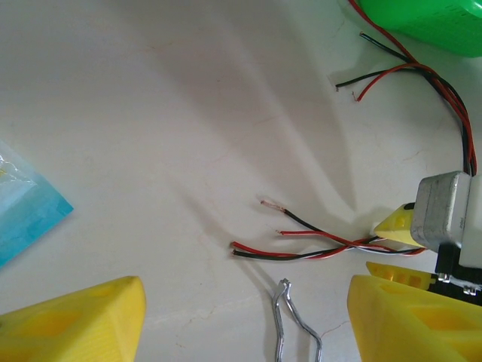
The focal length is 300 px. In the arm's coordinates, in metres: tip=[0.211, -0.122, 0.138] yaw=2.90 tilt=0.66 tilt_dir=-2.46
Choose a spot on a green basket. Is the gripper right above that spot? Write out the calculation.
Green basket: pixel (449, 24)
Where the gripper would land: (170, 241)
Offset right in the picture ≈ 0.225 m
Offset up in the picture ≈ 0.177 m
Picture right, in the arm's axes = (cos(yaw), sin(yaw)) = (cos(2.90), sin(2.90)) = (-0.971, 0.239)
Picture up, in the arm's axes = (-sin(yaw), cos(yaw)) = (-0.239, -0.971)
Move = offset right × picture right + offset up × picture up = 0.225 × (-0.971, 0.239) + 0.177 × (-0.239, -0.971) = (-0.261, -0.118) m
Target = tip + move = (0.211, -0.122) + (-0.261, -0.118) = (-0.050, -0.240) m
Distance to move = √((-0.261)² + (-0.118)²) = 0.286 m
Lined up (within 0.02 m)? 0.286 ≥ 0.02, so no
